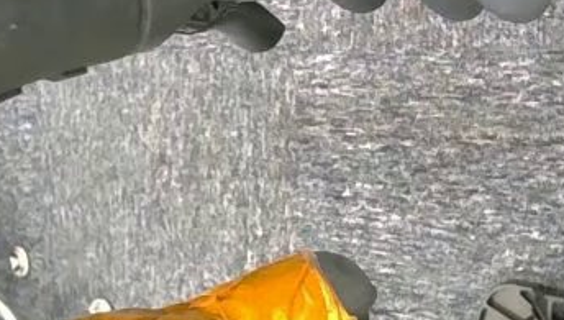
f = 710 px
> Find the distance between the spot at pixel (345, 242) and the camera.
I'd say 673 mm.
> camera distance: the spot at pixel (404, 18) less than the spot at pixel (51, 100)?
yes
> Tell me how far into the scene the spot at pixel (127, 148) sits, measured from the camera.
Depth: 882 mm.
> How much is the distance from the spot at pixel (333, 50) to the spot at pixel (507, 87)?
Close to 180 mm.
